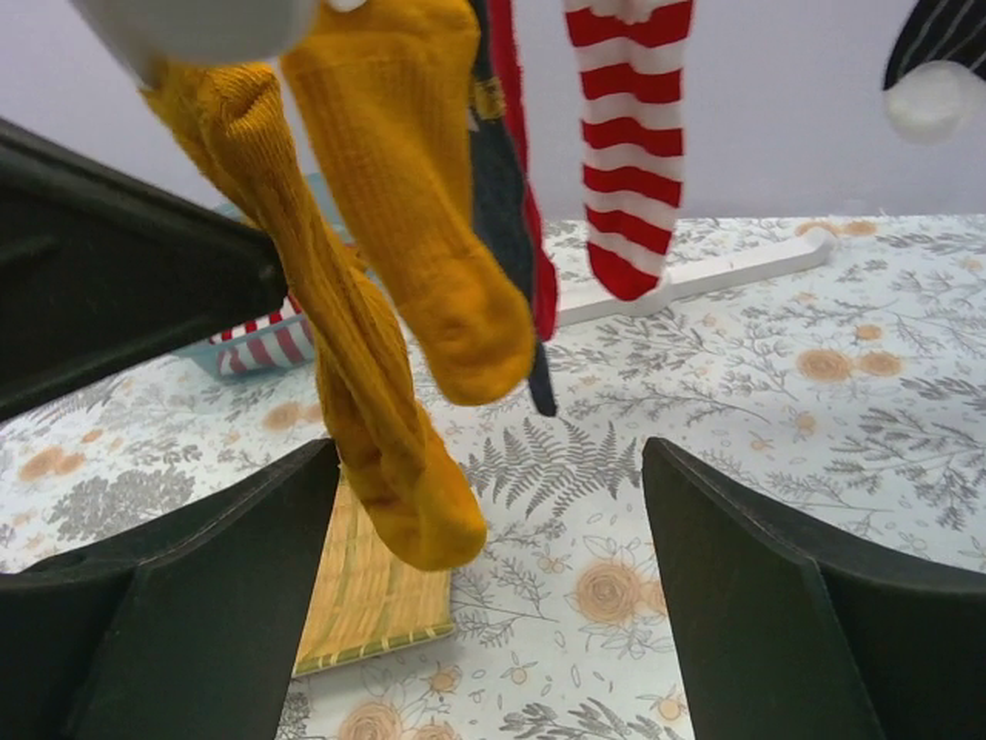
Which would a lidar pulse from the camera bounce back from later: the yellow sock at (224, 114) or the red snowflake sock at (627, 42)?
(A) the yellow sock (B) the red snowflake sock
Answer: B
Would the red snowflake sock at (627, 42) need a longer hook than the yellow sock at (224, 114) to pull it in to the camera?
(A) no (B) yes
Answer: B
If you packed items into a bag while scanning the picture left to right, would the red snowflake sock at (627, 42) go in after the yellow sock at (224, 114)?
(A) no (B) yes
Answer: B
